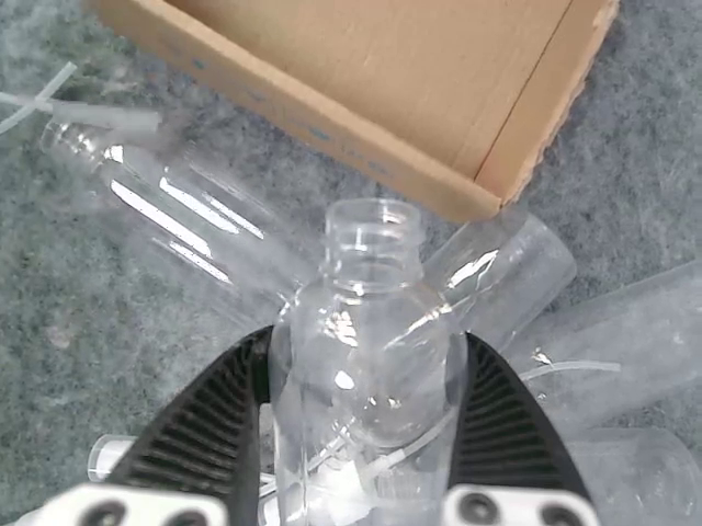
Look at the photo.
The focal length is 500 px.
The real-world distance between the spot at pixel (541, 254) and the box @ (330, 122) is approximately 0.105 meters.
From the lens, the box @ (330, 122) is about 0.153 meters away.
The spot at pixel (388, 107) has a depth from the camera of 0.200 meters.
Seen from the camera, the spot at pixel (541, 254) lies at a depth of 0.202 meters.
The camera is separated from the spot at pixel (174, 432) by 0.094 meters.
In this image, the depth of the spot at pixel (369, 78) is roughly 0.200 meters.
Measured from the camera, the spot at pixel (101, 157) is 0.197 meters away.
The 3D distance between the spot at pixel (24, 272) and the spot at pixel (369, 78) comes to 0.157 meters.
